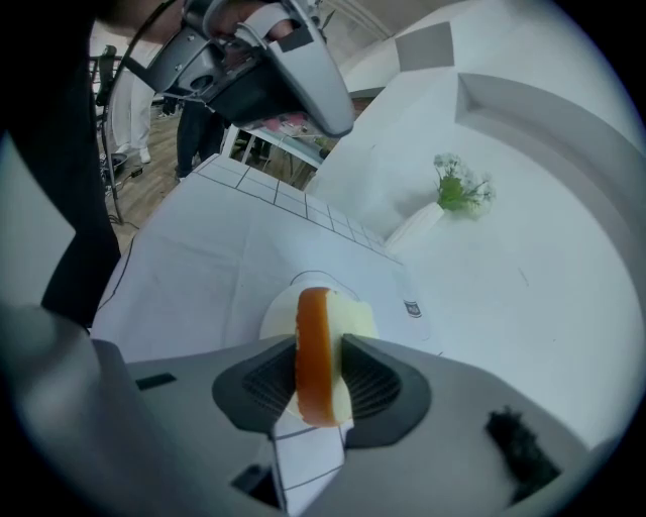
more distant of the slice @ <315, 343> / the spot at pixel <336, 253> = the spot at pixel <336, 253>
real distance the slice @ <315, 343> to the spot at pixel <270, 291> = 3.4 inches
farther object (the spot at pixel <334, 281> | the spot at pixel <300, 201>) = the spot at pixel <300, 201>
